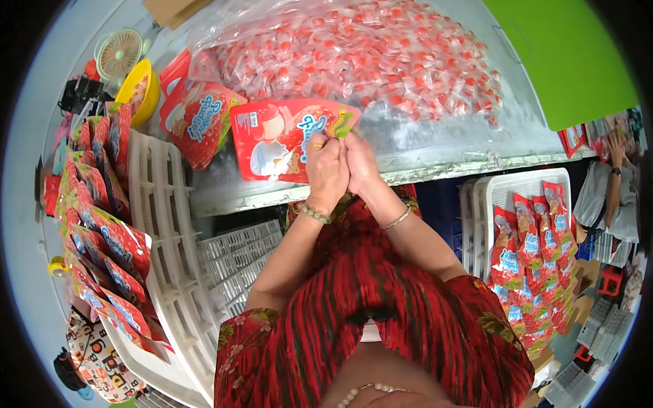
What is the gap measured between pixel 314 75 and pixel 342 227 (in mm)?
329

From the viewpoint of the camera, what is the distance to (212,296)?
17.27 inches

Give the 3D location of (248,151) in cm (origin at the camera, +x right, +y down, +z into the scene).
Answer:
(-14.1, -9.4, 36.0)

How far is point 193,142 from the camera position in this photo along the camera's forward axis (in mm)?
366

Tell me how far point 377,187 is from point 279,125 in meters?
0.189

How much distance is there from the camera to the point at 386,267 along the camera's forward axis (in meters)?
0.248

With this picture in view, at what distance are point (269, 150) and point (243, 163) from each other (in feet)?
0.184

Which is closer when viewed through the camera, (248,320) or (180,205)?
(248,320)

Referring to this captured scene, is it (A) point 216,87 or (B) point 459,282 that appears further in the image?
(A) point 216,87

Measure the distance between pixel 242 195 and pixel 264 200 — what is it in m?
0.052

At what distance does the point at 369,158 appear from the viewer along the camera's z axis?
0.292 metres

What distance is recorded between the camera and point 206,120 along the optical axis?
36.1 cm

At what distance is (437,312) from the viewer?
0.164m

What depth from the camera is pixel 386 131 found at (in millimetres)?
381

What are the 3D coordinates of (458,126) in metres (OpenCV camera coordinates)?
(0.277, -0.161, 0.363)

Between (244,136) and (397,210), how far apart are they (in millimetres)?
274

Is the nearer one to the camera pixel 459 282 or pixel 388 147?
pixel 459 282

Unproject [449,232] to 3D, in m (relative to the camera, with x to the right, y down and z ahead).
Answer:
(0.408, 0.096, 0.623)

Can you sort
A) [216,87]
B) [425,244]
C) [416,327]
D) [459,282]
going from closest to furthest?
[416,327] → [459,282] → [425,244] → [216,87]

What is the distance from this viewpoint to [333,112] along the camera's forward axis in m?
0.318

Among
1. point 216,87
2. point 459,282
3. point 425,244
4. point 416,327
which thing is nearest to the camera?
point 416,327

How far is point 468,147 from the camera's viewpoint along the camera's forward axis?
0.363 m

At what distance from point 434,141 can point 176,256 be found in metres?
0.549
